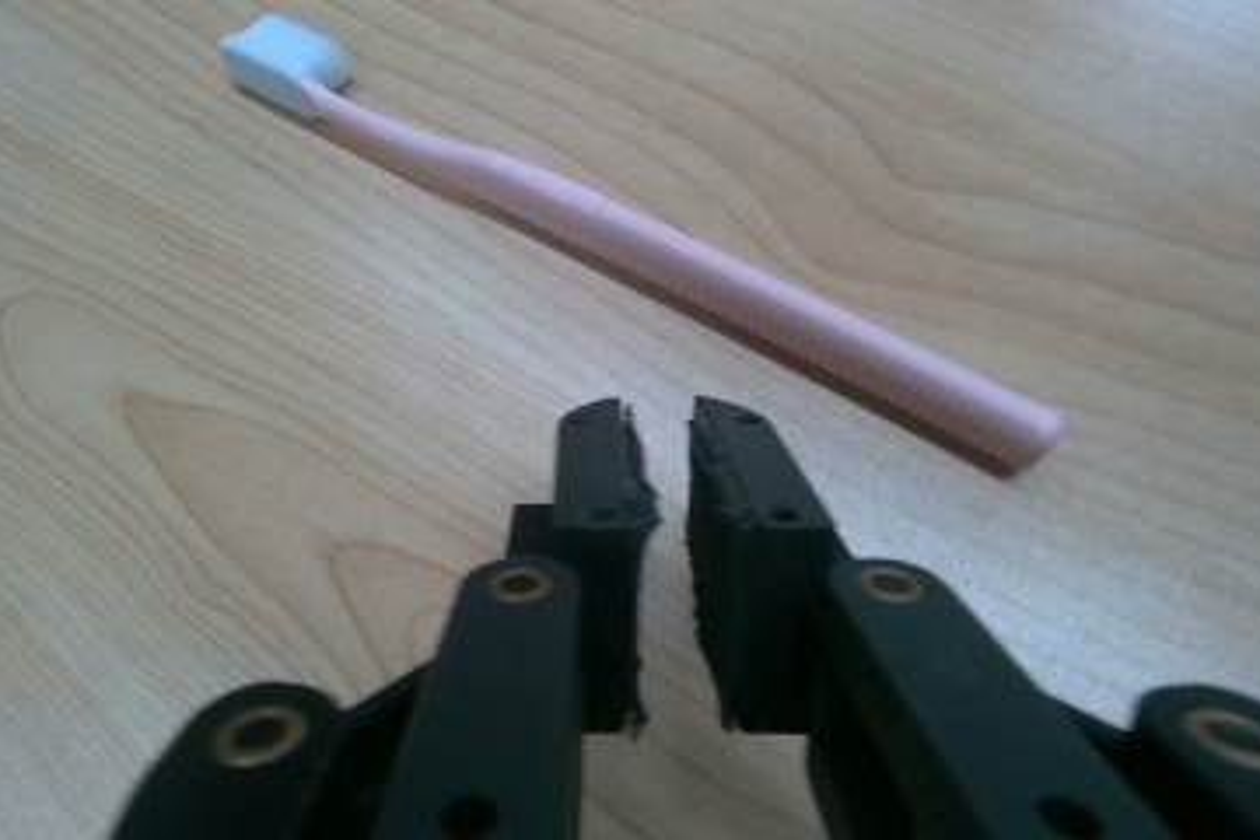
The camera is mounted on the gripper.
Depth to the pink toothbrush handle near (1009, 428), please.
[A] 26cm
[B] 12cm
B
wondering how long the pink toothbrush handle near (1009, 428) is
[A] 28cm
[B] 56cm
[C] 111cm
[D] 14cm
D
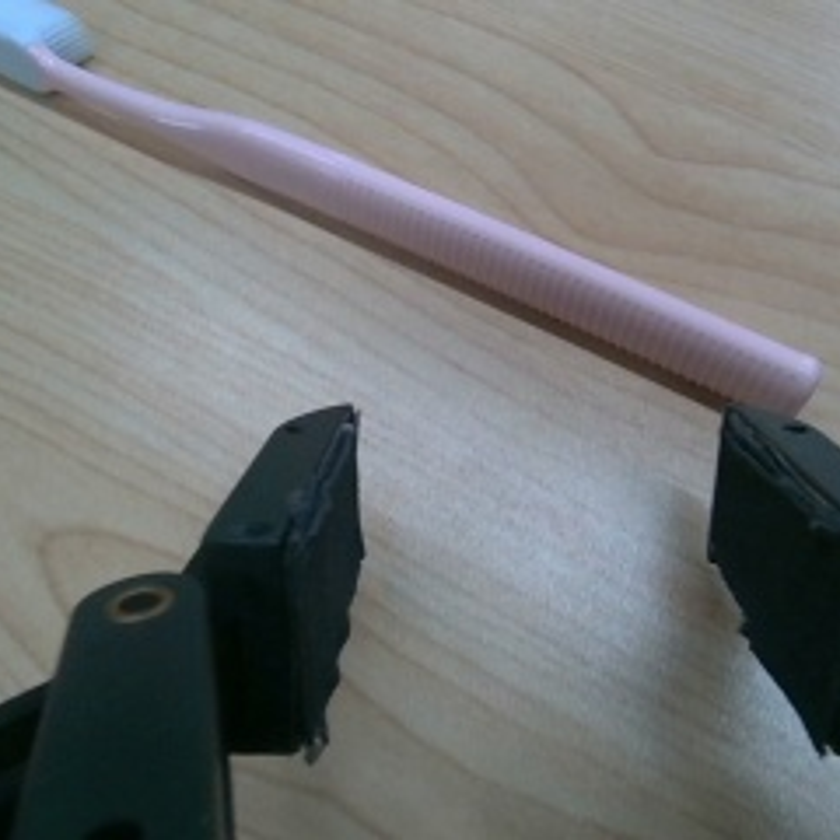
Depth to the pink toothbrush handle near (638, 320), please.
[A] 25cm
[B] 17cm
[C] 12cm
C
